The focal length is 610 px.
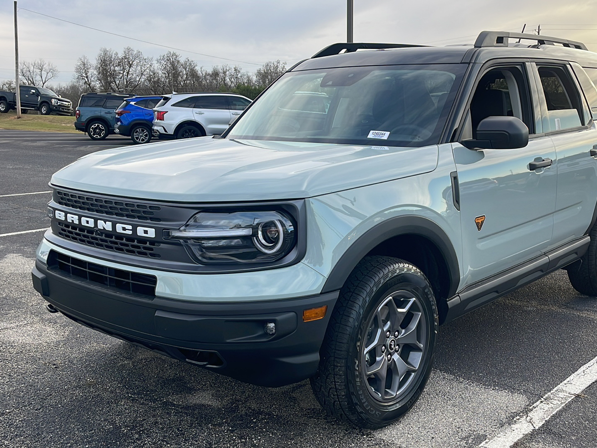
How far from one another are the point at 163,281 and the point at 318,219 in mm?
704

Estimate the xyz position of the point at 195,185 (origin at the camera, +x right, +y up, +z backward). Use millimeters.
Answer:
(-438, 165, -2644)

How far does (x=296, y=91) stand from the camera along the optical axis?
435cm

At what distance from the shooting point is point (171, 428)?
3.07m

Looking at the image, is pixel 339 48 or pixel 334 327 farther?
pixel 339 48

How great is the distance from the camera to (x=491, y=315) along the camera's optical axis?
4706 millimetres

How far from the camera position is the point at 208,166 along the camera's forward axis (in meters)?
2.92

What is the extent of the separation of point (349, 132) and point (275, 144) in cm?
45

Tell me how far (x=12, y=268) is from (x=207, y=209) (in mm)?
4274

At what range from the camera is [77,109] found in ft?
83.7

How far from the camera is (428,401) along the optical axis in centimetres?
333

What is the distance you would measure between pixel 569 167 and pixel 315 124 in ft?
6.11

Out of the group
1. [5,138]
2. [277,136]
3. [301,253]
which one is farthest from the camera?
[5,138]

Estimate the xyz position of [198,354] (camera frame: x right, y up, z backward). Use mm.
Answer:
(-436, -569, -2696)

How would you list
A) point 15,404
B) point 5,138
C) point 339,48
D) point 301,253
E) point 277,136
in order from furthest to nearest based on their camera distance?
point 5,138 → point 339,48 → point 277,136 → point 15,404 → point 301,253

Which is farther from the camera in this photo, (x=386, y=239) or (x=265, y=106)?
(x=265, y=106)

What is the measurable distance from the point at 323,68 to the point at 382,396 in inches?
94.3

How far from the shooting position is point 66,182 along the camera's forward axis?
314cm

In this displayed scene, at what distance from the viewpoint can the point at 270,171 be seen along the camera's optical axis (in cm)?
276

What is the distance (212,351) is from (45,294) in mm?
1168

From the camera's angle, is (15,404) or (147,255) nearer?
(147,255)

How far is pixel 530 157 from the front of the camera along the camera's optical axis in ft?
12.6

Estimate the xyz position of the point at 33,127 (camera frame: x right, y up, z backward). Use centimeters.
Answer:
(-1522, 556, -3601)
